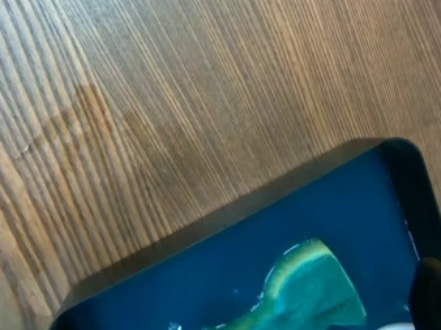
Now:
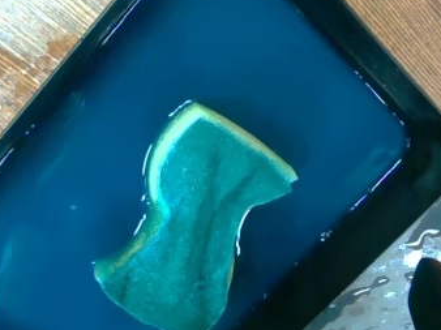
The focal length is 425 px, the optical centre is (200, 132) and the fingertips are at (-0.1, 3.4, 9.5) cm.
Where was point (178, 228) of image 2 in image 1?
[288, 324]
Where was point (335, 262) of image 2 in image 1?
out of view
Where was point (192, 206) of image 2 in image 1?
[304, 312]
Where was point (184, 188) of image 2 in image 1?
[304, 298]
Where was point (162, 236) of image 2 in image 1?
[267, 325]
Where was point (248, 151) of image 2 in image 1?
[349, 287]
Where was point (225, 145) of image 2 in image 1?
[337, 278]
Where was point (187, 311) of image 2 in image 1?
out of view
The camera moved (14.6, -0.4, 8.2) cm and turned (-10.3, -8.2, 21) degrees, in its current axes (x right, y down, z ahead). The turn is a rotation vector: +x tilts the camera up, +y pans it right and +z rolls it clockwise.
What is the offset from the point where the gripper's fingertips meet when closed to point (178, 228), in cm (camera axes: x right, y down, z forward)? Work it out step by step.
Match in image 1: (288, 324)
Lens distortion: small
Without the rotation = (288, 324) rotated by (10.3, 8.2, -21) degrees = (396, 193)
Parallax in x = 396 − 178 = 218 px
Pixels from centre = 396 − 200 = 196 px
Depth = (focal length × move right − pixels from centre × move ahead) ÷ parallax = (425 × 14.6 − 196 × 8.2) ÷ 218 = (6205 − 1607.2) ÷ 218 = 4597.8 ÷ 218 = 21.1 cm
Right of the camera = (x − centre x) × depth ÷ focal length = (178 − 200) × 21.1 ÷ 425 = -1.1 cm
Down from the camera = (y − centre y) × depth ÷ focal length = (228 − 132) × 21.1 ÷ 425 = 4.8 cm
Offset = (right, down, depth) − fingertips = (-1.1, 4.8, 21.1) − (-0.1, 3.4, 9.5) = (-1.0, 1.4, 11.6) cm
Is that point where the fingertips would close? no
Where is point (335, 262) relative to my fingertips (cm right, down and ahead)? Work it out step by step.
Match in image 1: out of view, so can't triangulate
Depth ≈ 25.6 cm
Right of the camera = (x − centre x) × depth ÷ focal length = (335 − 200) × 25.6 ÷ 425 = 8.1 cm
Down from the camera = (y − centre y) × depth ÷ focal length = (262 − 132) × 25.6 ÷ 425 = 7.8 cm
Offset = (right, down, depth) − fingertips = (8.1, 7.8, 25.6) − (-0.1, 3.4, 9.5) = (8.2, 4.4, 16.1) cm
Is that point where the fingertips would close? no
